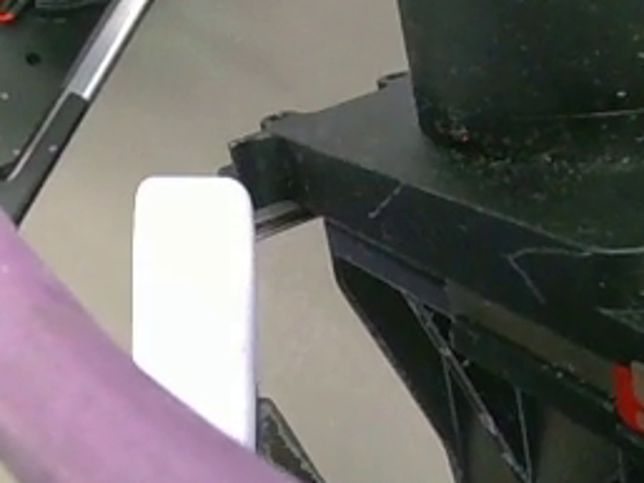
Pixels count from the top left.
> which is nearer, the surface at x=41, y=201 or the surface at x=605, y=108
surface at x=605, y=108
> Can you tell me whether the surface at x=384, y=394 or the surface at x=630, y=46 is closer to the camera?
surface at x=630, y=46
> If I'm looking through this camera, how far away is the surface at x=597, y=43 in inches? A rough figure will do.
4
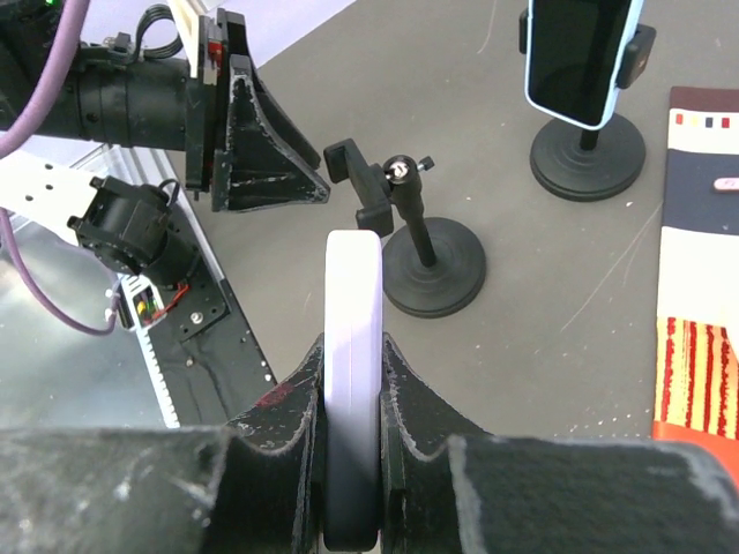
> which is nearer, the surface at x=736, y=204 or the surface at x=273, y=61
surface at x=736, y=204
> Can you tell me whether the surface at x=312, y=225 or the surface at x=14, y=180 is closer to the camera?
surface at x=14, y=180
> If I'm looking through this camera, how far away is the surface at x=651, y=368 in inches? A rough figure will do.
15
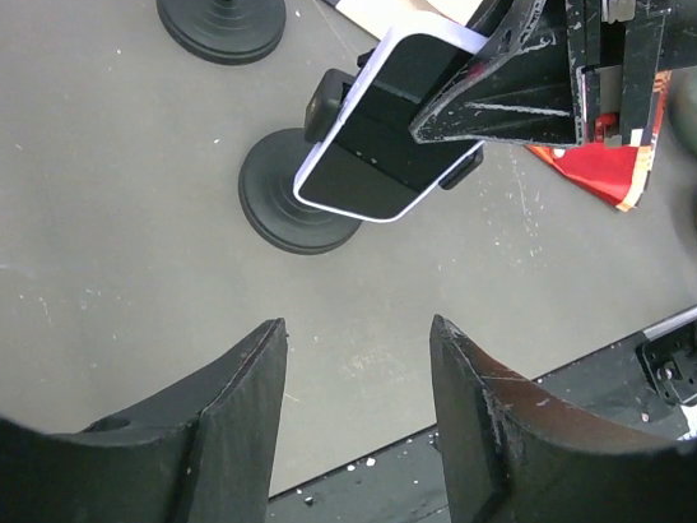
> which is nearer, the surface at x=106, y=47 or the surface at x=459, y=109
surface at x=459, y=109
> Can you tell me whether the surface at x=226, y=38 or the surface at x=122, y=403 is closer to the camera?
surface at x=122, y=403
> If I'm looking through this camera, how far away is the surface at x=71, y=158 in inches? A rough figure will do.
15
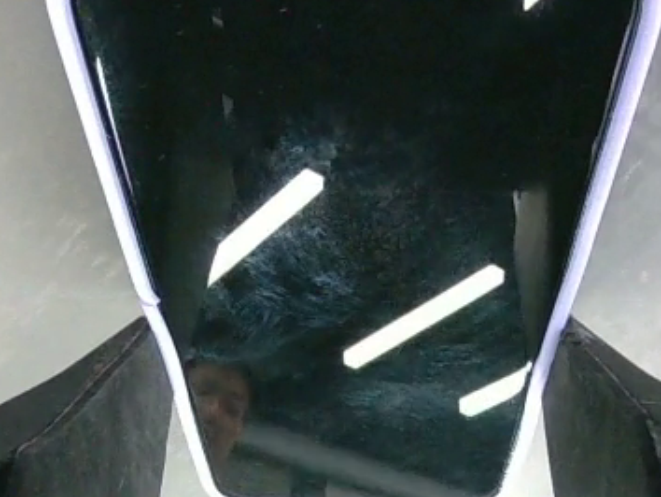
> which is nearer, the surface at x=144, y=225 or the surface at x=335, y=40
surface at x=335, y=40
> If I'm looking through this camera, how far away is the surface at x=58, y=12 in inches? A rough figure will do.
3
